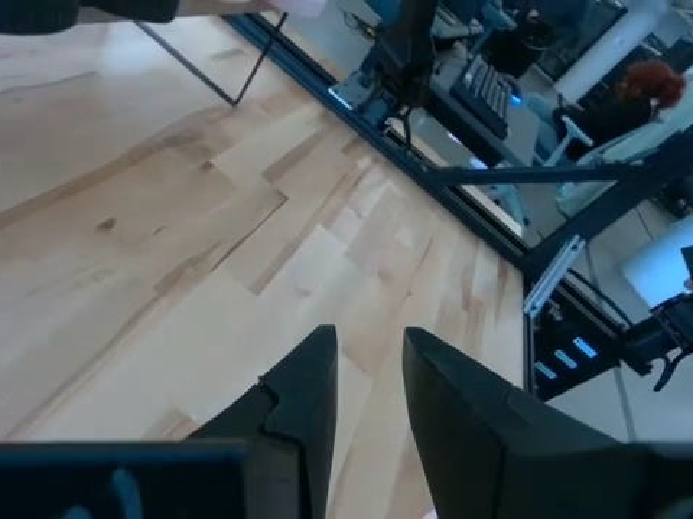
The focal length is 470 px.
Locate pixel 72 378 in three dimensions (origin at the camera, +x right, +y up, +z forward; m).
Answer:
(-0.171, -0.074, 0.282)

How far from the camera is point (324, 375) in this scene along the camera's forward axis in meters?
0.079

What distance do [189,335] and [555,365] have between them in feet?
2.187

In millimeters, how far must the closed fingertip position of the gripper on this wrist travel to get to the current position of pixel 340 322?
359

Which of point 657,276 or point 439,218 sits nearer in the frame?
point 439,218

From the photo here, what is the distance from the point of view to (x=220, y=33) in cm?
67.9

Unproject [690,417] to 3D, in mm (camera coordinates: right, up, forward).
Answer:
(2019, -929, 2784)

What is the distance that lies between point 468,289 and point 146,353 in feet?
1.551

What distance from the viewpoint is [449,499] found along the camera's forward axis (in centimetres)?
7.9

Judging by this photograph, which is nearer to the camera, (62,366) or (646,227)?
(62,366)

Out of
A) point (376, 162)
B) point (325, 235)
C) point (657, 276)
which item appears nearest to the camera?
point (325, 235)

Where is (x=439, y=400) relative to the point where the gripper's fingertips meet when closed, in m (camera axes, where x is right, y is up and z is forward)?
(0.010, -0.004, -0.028)

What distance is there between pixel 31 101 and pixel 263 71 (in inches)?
14.33

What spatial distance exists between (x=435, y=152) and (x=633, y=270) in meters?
3.033

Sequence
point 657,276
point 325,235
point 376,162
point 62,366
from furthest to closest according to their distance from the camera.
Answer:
point 657,276, point 376,162, point 325,235, point 62,366

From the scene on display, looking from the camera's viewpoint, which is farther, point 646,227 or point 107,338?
point 646,227

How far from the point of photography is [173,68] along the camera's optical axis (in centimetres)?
55.6

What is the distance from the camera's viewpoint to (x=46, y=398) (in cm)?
26.6

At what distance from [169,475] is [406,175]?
77.1 cm

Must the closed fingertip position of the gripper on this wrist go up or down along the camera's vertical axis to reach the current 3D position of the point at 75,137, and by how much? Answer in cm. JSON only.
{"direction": "up", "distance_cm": 12.8}

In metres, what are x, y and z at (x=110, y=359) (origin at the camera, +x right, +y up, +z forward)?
(-0.157, -0.067, 0.303)

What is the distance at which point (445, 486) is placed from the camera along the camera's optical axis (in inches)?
3.18

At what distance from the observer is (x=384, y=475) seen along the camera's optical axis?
1.259 feet

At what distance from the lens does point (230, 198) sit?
1.570ft

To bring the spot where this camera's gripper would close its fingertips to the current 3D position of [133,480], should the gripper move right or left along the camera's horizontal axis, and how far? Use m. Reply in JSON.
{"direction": "left", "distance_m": 0.022}

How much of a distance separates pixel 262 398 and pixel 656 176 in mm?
734

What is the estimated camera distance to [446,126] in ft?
3.298
